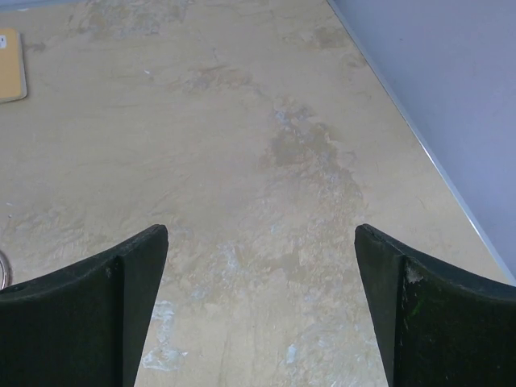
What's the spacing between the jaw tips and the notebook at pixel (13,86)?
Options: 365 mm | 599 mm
365 mm
